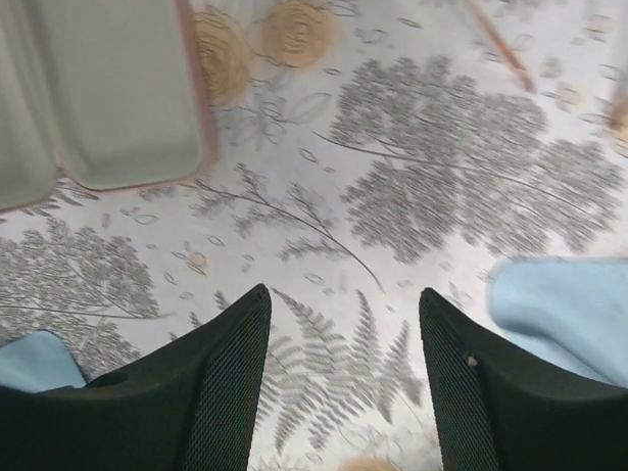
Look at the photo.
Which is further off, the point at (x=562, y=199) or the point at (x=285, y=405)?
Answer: The point at (x=285, y=405)
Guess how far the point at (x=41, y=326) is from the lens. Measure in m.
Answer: 0.252 m
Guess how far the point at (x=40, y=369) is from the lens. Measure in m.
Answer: 0.254 m
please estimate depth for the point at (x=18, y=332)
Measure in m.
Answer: 0.256 m
